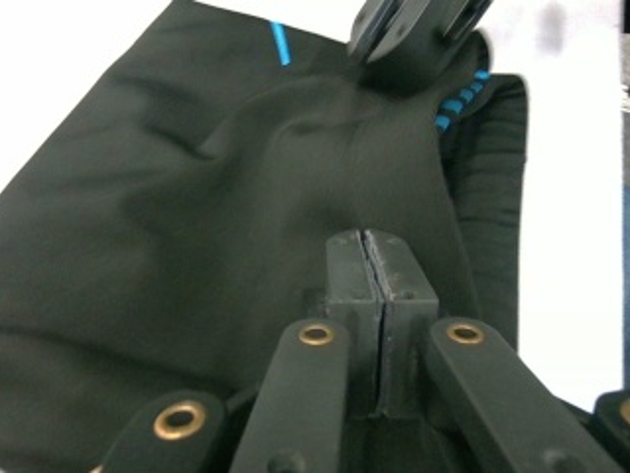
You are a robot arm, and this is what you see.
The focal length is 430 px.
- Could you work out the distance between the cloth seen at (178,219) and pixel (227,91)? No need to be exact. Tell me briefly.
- My estimate is 0.06 m.
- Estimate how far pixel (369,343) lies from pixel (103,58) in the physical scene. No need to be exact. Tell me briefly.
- Close to 0.21 m.
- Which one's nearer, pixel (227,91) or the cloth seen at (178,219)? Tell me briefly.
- Going with the cloth seen at (178,219).
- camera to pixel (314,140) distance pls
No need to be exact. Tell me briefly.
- That's 0.17 m.
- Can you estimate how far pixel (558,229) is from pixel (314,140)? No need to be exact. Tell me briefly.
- approx 0.11 m
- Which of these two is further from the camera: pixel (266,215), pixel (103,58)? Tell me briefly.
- Pixel (103,58) sits farther back.
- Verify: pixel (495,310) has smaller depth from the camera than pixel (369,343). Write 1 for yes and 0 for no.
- 0
